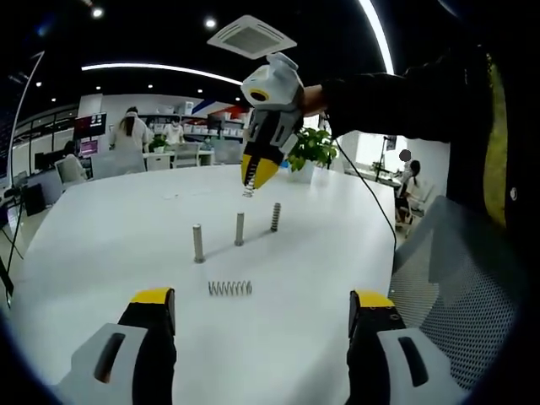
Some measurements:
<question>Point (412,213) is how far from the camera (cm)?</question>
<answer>That's 214.7 centimetres.</answer>
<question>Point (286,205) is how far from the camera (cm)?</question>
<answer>That's 54.0 centimetres.</answer>
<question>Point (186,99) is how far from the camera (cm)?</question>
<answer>That's 440.6 centimetres.</answer>
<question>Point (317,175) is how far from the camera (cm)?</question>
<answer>That's 134.5 centimetres.</answer>
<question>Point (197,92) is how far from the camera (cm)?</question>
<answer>That's 439.1 centimetres.</answer>
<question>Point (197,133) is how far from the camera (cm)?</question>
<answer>That's 485.0 centimetres.</answer>
